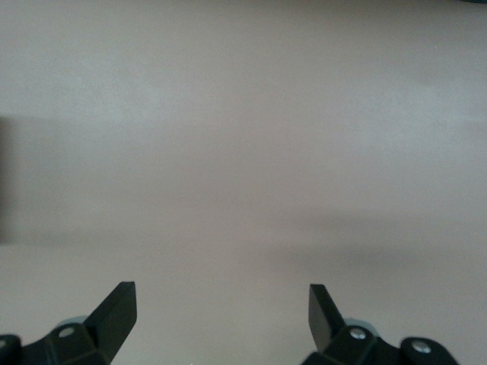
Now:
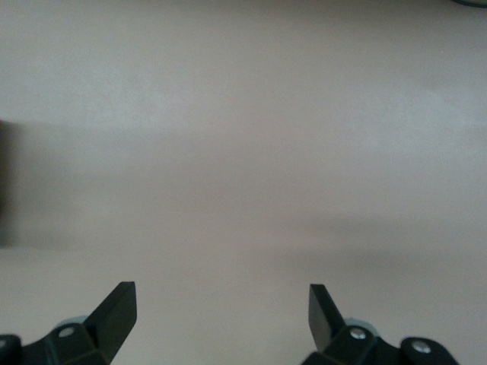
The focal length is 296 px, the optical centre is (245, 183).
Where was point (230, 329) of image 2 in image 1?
[224, 324]
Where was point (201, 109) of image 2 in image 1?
[194, 104]
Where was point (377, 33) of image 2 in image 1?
[371, 27]
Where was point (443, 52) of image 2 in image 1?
[437, 46]
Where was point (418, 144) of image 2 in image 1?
[411, 139]
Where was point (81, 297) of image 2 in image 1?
[74, 293]
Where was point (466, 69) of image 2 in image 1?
[460, 64]
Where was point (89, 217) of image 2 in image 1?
[81, 212]
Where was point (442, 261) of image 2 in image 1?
[434, 256]
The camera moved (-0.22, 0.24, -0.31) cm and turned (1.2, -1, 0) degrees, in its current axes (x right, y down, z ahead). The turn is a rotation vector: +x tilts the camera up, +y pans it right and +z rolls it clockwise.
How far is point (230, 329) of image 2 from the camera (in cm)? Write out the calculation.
In image 1: (224, 324)
Lens distortion: small
Without the rotation = (224, 324) rotated by (-1.2, 1, 0) degrees = (229, 332)
Shift in y = 332 - 329 = 3 px, too small to triangulate
Depth by eye: about 61.4 cm
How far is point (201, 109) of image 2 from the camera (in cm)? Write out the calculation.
In image 1: (194, 104)
Lens distortion: small
Without the rotation = (194, 104) rotated by (-1.2, 1, 0) degrees = (200, 111)
Shift in y = 111 - 109 = 2 px, too small to triangulate
Depth by eye: about 56.3 cm
